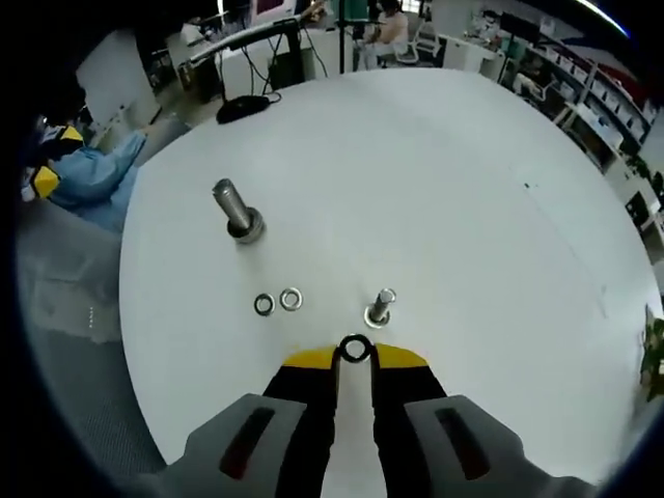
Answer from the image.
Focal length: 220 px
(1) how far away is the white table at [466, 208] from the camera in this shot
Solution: 22 cm
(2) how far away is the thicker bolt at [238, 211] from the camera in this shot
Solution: 17 cm
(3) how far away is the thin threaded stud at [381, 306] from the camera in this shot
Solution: 12 cm
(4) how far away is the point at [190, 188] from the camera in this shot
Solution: 25 cm
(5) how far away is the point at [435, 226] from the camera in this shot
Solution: 20 cm
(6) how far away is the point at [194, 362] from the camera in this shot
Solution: 14 cm
